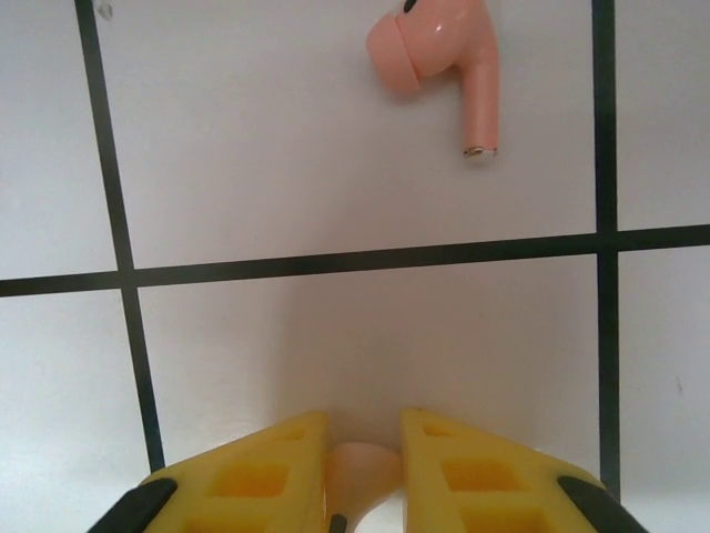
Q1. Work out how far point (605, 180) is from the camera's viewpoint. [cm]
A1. 8.2

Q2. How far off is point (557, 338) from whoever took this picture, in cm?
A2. 8.7

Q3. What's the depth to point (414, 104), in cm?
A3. 8.4

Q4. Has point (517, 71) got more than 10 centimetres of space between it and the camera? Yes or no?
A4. No.

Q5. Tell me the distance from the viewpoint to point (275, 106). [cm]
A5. 8.7

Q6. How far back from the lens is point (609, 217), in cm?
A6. 8.3

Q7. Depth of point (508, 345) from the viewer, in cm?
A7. 8.9

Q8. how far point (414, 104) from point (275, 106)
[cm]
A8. 2.7

